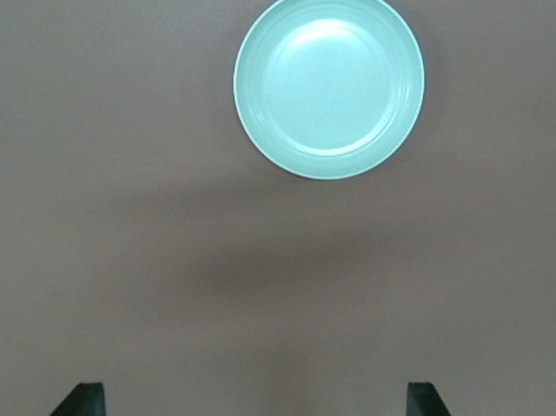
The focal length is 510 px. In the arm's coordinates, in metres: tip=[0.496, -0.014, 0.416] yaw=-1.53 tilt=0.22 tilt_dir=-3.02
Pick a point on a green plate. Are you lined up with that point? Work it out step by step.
Green plate: at (328, 75)
Where the gripper would land: (272, 146)
Gap right in the image ≈ 0.061 m
Gap up in the image ≈ 0.072 m
Image right, in the arm's axes = (cos(yaw), sin(yaw)) = (cos(-1.53), sin(-1.53)) = (0.041, -0.999)
Image up, in the arm's axes = (-sin(yaw), cos(yaw)) = (0.999, 0.041)
Move = gap right · image right + gap up · image up = 0.061 · (0.041, -0.999) + 0.072 · (0.999, 0.041) = (0.074, -0.058) m
New position = tip + move = (0.496, -0.014) + (0.074, -0.058) = (0.570, -0.072) m
Length of the move = √(0.074² + (-0.058)²) = 0.094 m
Lined up (within 0.02 m)? 0.094 ≥ 0.02, so no
